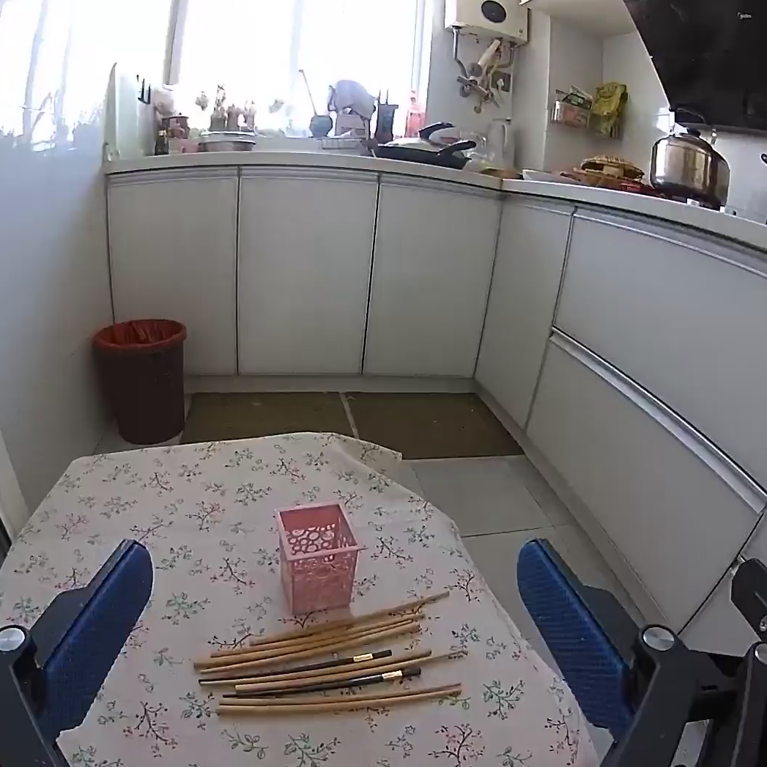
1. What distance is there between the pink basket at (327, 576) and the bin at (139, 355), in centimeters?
Close to 82 centimeters.
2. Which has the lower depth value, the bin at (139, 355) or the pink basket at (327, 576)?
The pink basket is closer.
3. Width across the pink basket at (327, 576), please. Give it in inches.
3 inches wide.
